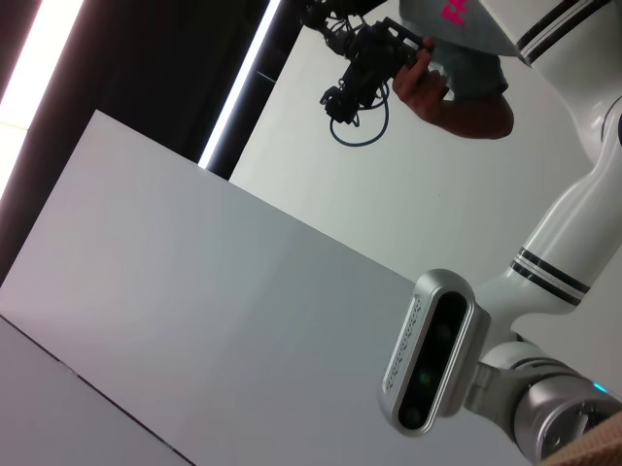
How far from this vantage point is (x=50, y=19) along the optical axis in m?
2.964

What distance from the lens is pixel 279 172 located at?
3038 mm

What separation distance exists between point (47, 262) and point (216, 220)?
331 millimetres

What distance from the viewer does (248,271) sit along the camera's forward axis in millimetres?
921

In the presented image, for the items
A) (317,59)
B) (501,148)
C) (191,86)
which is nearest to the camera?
(501,148)

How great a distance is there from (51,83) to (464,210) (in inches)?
90.02

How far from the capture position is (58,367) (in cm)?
100.4

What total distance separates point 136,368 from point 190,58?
135.53 inches

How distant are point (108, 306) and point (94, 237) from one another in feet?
0.398

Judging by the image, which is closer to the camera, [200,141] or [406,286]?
[406,286]

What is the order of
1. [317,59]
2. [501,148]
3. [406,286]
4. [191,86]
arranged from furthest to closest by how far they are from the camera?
1. [191,86]
2. [317,59]
3. [501,148]
4. [406,286]

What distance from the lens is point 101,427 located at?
90.3cm

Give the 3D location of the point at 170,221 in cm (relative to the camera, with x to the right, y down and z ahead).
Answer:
(-22.0, -2.3, 97.4)

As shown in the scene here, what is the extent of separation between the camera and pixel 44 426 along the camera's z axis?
84.6cm

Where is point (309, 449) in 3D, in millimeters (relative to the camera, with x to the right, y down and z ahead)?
(8, 309, 861)

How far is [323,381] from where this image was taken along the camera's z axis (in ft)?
2.841

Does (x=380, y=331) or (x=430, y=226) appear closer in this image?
(x=380, y=331)

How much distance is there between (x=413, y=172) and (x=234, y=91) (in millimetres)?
2208

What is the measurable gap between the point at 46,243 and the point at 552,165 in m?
2.067

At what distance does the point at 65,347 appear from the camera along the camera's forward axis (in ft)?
3.328

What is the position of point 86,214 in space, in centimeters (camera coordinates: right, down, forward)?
(-37.6, -3.8, 102.8)

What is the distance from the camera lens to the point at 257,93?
4.642m

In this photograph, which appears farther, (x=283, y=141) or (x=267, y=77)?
(x=267, y=77)
